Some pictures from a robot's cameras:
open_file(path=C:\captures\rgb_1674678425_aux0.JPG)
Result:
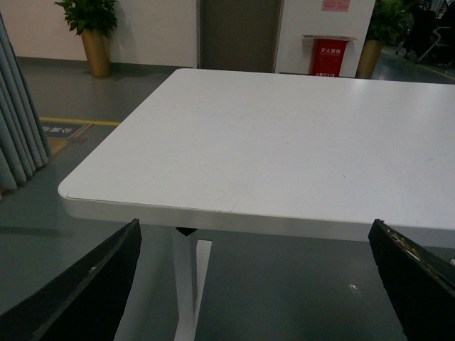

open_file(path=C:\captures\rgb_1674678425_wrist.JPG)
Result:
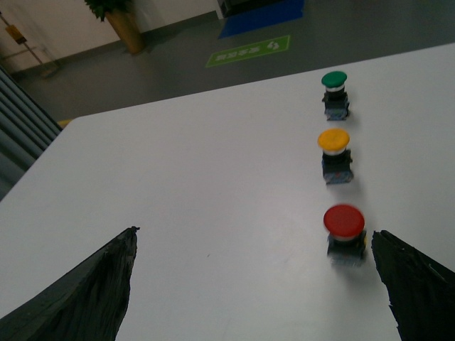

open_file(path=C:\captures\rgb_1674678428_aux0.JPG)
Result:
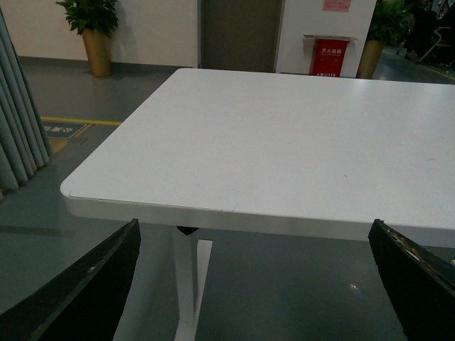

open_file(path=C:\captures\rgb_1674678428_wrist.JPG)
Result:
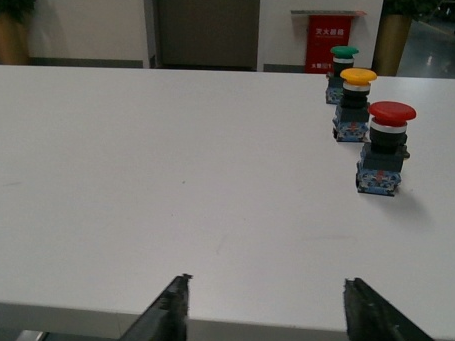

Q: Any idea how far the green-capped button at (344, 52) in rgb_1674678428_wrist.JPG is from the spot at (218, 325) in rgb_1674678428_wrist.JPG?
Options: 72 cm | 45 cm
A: 45 cm
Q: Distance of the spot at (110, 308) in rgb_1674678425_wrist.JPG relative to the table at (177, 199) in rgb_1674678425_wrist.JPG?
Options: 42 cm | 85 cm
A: 42 cm
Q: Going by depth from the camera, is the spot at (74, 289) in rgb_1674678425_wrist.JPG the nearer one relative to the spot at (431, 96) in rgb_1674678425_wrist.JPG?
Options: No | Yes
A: Yes
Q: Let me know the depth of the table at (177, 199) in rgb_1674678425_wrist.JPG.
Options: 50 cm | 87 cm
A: 50 cm
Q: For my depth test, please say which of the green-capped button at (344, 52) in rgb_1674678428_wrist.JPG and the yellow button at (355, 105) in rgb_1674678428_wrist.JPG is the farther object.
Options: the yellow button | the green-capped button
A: the green-capped button
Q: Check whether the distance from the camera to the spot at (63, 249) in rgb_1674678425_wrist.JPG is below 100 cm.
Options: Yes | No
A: Yes
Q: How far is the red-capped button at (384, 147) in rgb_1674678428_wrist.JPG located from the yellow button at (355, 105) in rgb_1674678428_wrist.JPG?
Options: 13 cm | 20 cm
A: 13 cm
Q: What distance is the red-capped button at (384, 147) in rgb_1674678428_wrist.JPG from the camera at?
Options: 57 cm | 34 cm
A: 34 cm
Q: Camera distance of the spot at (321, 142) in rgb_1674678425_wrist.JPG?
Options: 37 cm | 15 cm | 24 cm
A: 37 cm
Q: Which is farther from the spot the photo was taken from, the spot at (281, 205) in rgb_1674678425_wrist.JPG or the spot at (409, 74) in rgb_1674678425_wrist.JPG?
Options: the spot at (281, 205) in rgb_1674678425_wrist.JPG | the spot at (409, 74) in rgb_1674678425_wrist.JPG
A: the spot at (409, 74) in rgb_1674678425_wrist.JPG
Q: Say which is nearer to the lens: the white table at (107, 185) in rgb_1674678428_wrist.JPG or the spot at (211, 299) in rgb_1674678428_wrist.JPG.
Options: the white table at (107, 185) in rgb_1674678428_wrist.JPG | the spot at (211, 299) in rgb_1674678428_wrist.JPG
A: the spot at (211, 299) in rgb_1674678428_wrist.JPG
